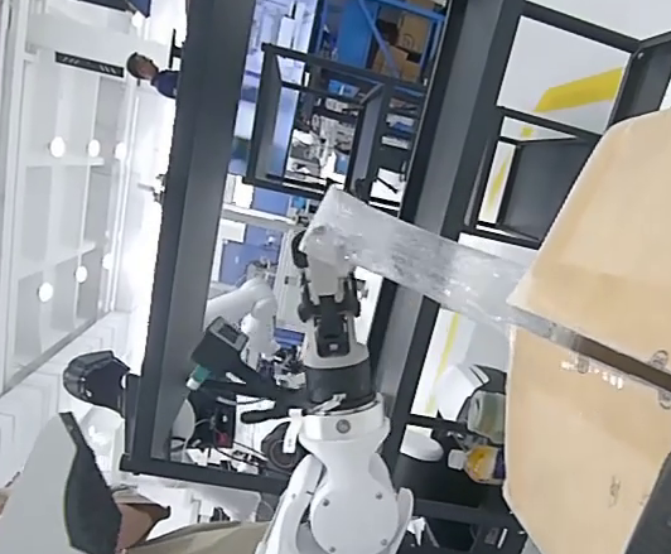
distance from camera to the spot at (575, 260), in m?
0.326 metres
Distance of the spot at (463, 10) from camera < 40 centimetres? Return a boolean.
false
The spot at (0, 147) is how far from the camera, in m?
5.403 metres
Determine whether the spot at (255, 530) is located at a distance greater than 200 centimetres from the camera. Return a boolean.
false
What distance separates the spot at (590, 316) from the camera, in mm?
287 millimetres
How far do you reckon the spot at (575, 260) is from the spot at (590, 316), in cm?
4.8 centimetres
